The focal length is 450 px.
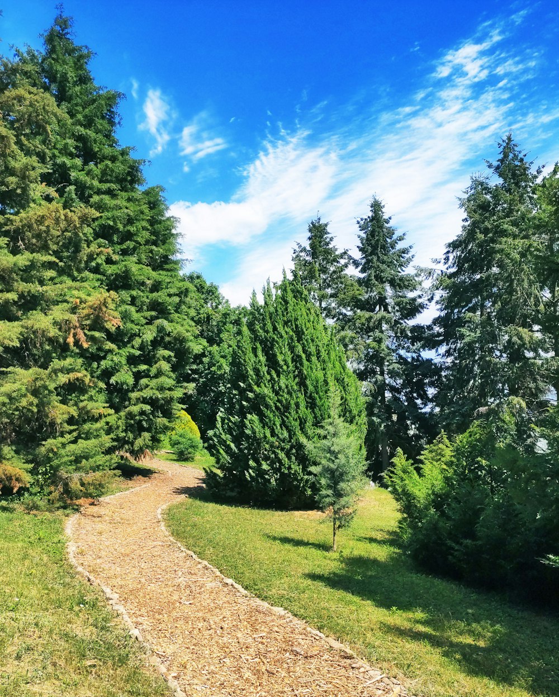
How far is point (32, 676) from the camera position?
4086mm

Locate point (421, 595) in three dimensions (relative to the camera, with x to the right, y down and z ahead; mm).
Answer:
(2285, 3983, 7285)

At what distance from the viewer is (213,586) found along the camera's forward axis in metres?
7.02

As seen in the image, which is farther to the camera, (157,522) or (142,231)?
(142,231)

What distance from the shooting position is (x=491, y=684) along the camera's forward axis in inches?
177

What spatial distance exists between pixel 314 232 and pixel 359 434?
50.3 feet

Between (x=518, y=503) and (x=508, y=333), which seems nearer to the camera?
(x=518, y=503)

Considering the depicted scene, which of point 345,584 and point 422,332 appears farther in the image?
point 422,332

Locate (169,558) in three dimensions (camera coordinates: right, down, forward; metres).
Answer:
(-2.07, 3.93, 8.47)

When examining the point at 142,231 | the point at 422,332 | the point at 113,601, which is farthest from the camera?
the point at 422,332

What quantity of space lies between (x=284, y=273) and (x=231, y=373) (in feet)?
14.5

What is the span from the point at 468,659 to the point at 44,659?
14.7 ft

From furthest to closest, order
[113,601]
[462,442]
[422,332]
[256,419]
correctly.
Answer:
1. [422,332]
2. [256,419]
3. [462,442]
4. [113,601]

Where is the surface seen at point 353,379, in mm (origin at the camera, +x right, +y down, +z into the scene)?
(2811, 1197, 17281)

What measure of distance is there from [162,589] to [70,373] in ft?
21.8

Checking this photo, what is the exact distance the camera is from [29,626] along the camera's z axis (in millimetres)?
5023

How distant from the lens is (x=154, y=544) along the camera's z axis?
9.44 meters

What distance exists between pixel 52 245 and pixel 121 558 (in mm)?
8134

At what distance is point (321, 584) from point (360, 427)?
389 inches

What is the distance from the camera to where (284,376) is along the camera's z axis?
50.3 ft

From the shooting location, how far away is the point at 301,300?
17.1 meters

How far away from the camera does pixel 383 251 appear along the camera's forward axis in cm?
2973

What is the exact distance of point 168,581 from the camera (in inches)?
283
